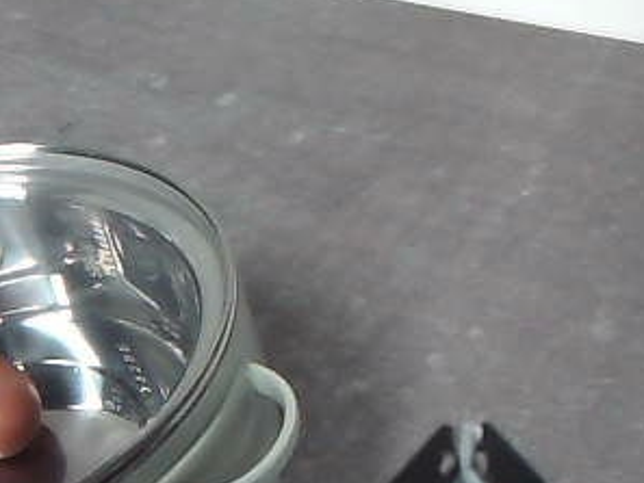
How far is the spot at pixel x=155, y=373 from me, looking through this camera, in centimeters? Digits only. 51.8
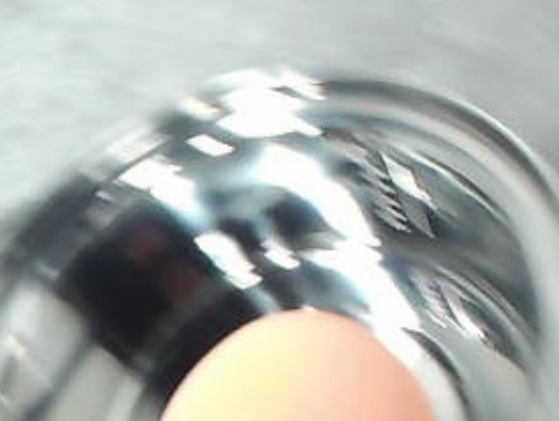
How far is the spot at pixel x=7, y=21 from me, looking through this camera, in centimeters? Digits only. 72.3
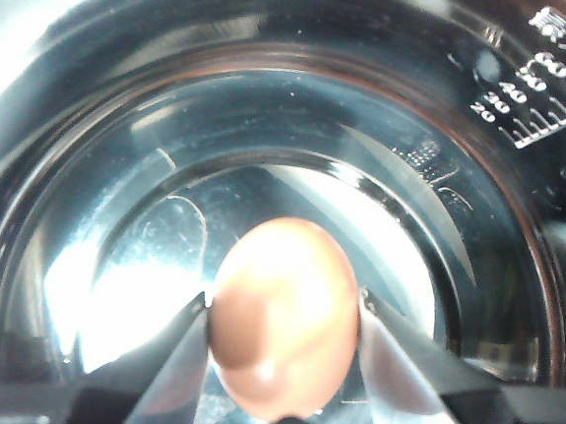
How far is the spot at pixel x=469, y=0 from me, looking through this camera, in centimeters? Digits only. 10.2
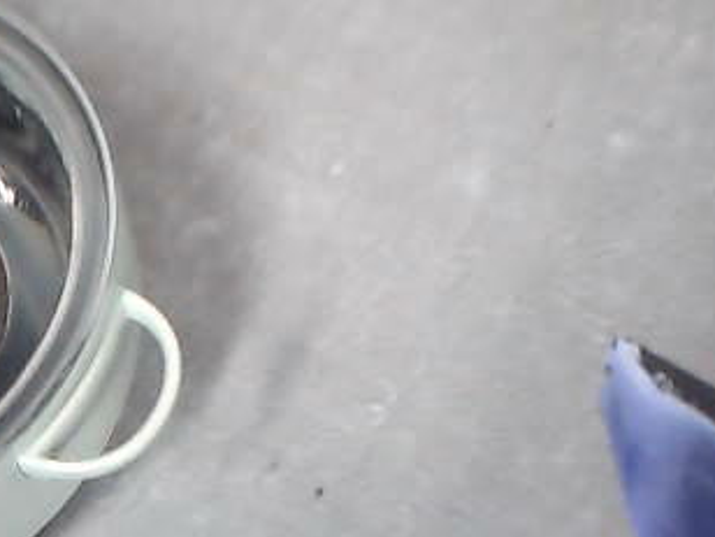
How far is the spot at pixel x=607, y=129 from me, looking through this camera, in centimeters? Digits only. 59.1
